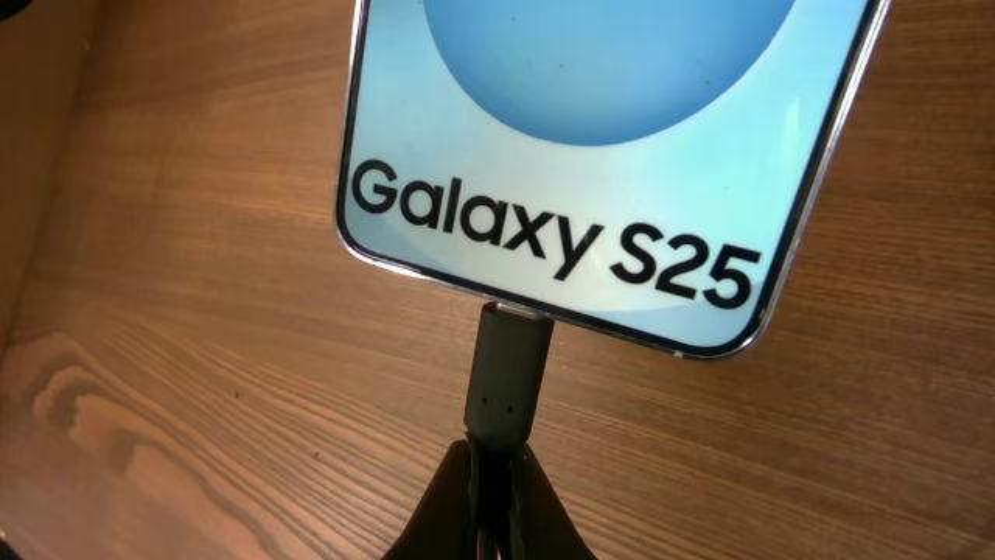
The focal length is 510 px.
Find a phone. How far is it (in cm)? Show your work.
Position in the image: (588, 139)
Opposite edges: (339, 178), (821, 178)
Apparent size = 821 − 339 = 482 px
True size ≈ 7.1 cm
Distance = focal length × true size / apparent size = 510 × 7.1 / 482 = 7.5 cm
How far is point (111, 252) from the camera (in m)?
0.561
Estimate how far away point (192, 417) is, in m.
0.447
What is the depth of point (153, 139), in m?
0.557
